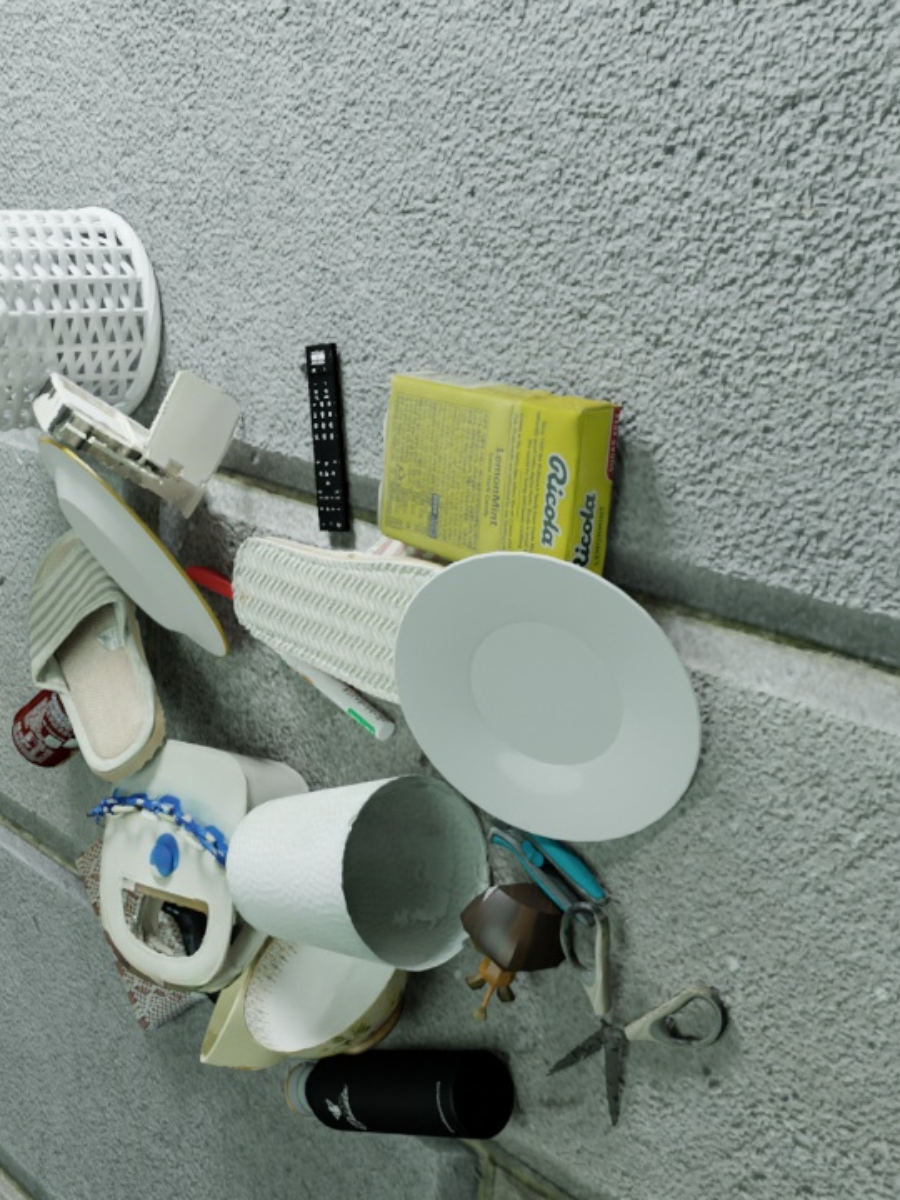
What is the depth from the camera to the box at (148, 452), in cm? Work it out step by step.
Opposite edges: (49, 374), (217, 469)
True size across the line of sight: about 15.0 cm
Apparent size = sqrt((217 - 49)^2 + (469 - 374)^2) = 193 px
Focal length: about 1530 px
Depth = focal length * true size / apparent size = 1530 * 15.0 / 193 = 118.9 cm
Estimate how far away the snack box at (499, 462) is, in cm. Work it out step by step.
Opposite edges: (383, 462), (613, 485)
True size across the line of sight: about 15.1 cm
Apparent size = sqrt((613 - 383)^2 + (485 - 462)^2) = 231 px
Depth = focal length * true size / apparent size = 1530 * 15.1 / 231 = 100.0 cm
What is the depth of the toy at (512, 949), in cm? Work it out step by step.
Opposite edges: (484, 891), (483, 1018)
True size across the line of sight: about 8.7 cm
Apparent size = sqrt((484 - 483)^2 + (1018 - 891)^2) = 127 px
Depth = focal length * true size / apparent size = 1530 * 8.7 / 127 = 104.8 cm
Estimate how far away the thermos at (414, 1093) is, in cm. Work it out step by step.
Opposite edges: (287, 1093), (514, 1093)
True size across the line of sight: about 17.4 cm
Apparent size = 514 - 287 = 227 px
Depth = focal length * true size / apparent size = 1530 * 17.4 / 227 = 117.3 cm
